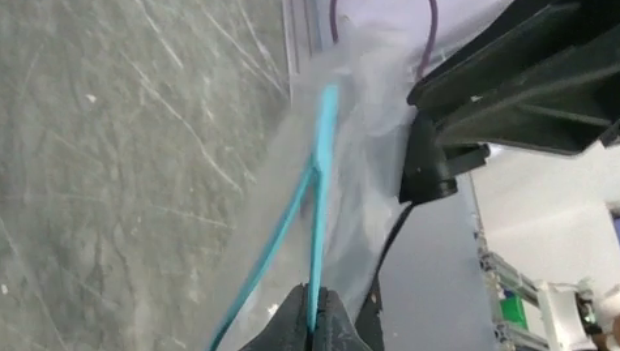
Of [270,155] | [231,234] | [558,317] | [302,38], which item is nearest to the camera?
[231,234]

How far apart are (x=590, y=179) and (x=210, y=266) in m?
2.106

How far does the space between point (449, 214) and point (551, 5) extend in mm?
672

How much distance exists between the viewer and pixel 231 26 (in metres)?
0.524

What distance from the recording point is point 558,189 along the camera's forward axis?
2.203 m

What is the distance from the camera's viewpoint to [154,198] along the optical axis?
0.371 m

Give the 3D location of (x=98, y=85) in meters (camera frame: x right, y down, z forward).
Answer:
(-0.132, -0.055, 0.367)

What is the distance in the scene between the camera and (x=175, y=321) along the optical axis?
34.7 centimetres

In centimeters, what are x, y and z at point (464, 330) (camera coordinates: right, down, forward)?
(21.3, 21.4, 75.1)

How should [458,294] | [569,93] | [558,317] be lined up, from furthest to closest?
1. [558,317]
2. [458,294]
3. [569,93]

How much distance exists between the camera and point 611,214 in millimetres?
2358

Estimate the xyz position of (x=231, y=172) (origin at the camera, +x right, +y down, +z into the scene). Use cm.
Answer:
(-6.0, -0.1, 44.7)

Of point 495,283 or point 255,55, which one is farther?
point 495,283

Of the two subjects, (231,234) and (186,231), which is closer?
(186,231)

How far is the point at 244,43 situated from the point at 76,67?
0.665 ft

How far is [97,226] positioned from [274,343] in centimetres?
25.4

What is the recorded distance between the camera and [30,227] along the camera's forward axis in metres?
0.293

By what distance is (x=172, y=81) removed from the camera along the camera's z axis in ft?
1.408

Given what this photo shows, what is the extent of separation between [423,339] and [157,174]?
15.43 inches

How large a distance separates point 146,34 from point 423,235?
456 mm

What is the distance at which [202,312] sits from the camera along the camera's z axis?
0.368 m

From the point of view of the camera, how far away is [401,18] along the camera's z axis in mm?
791

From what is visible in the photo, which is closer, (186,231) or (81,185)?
(81,185)
